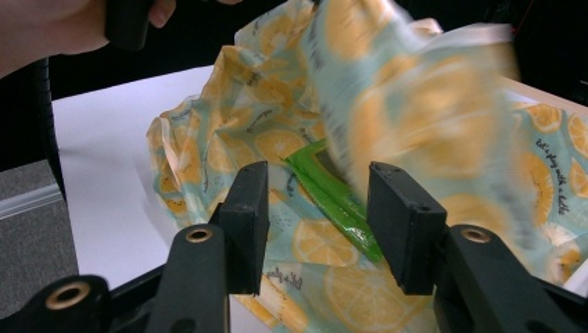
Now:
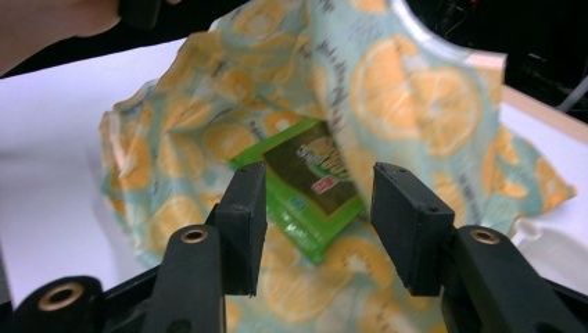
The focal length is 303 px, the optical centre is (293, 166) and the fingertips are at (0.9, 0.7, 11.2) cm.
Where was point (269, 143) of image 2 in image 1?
[319, 145]
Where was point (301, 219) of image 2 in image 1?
[358, 216]
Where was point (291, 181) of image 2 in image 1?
[344, 179]
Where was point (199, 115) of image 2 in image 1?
[242, 117]
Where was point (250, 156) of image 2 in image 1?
[303, 156]
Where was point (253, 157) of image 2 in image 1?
[306, 157]
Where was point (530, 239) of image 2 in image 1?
out of view
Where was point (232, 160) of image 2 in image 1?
[285, 160]
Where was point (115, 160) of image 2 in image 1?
[167, 160]
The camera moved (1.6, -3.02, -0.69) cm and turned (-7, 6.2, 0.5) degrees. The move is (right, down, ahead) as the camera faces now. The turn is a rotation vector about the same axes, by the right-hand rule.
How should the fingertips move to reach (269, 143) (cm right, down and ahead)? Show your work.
Same point in image 1: (319, 145)
Lens distortion: small
Without the rotation = (319, 145) rotated by (7, -6.2, -0.5) degrees = (286, 107)
Parallax in y = 107 - 143 = -36 px
Pixels from centre = 107 - 166 = -59 px
Depth = (focal length * move down - pixels from centre * move ahead) / parallax = (303 * (-3.02) - (-59) * (-0.69)) / (-36) = (-915.06 - 40.71) / (-36) = -955.77 / (-36) = 26.5 cm
Right of the camera = (x - centre x) * depth / focal length = (269 - 293) * 26.5 / 303 = -2.1 cm
Down from the camera = (y - centre y) * depth / focal length = (143 - 166) * 26.5 / 303 = -2.0 cm
From the fingertips = (right, down, depth) - fingertips = (-2.1, -2.0, 26.5) - (0.9, 0.7, 11.2) = (-3.0, -2.7, 15.3) cm
Would the fingertips close on that exact spot? no
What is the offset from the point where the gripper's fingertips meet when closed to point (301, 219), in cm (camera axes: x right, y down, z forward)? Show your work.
Same point in image 1: (358, 216)
Lens distortion: small
Without the rotation = (358, 216) rotated by (7, -6.2, -0.5) degrees = (324, 178)
Parallax in y = 178 - 219 = -41 px
Pixels from centre = 178 - 166 = 12 px
Depth = (focal length * move down - pixels from centre * move ahead) / parallax = (303 * (-3.02) - 12 * (-0.69)) / (-41) = (-915.06 - (-8.28)) / (-41) = -906.78 / (-41) = 22.1 cm
Right of the camera = (x - centre x) * depth / focal length = (301 - 293) * 22.1 / 303 = 0.6 cm
Down from the camera = (y - centre y) * depth / focal length = (219 - 166) * 22.1 / 303 = 3.9 cm
From the fingertips = (right, down, depth) - fingertips = (0.6, 3.9, 22.1) - (0.9, 0.7, 11.2) = (-0.3, 3.2, 10.9) cm
Would the fingertips close on that exact spot? no
